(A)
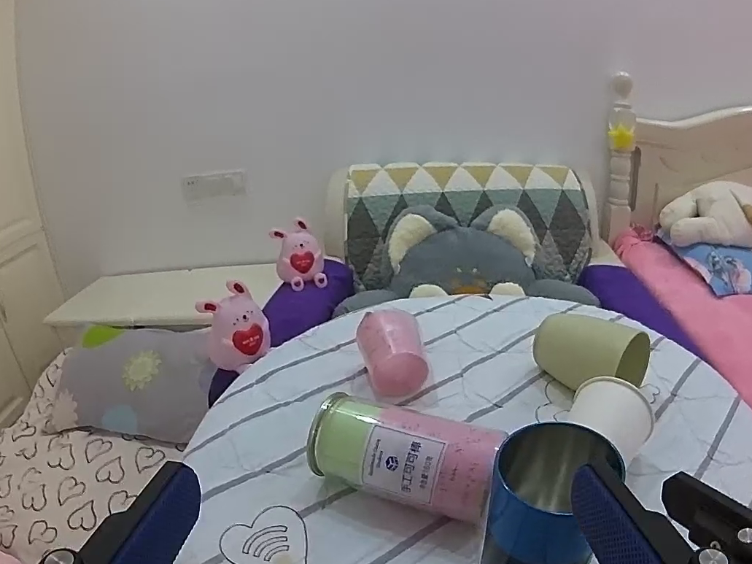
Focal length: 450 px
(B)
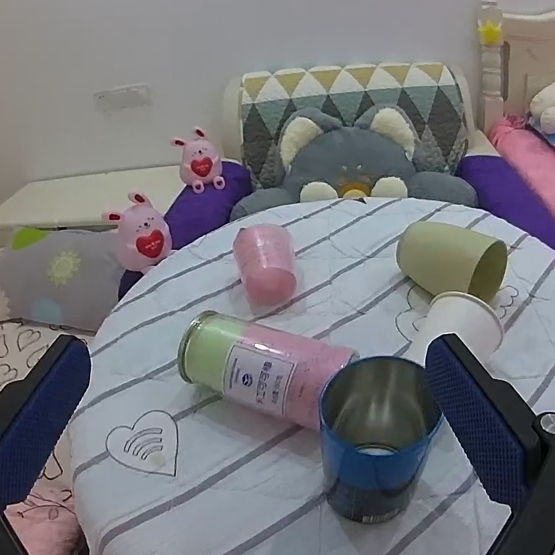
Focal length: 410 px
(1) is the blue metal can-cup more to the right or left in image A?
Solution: right
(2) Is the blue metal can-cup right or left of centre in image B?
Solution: right
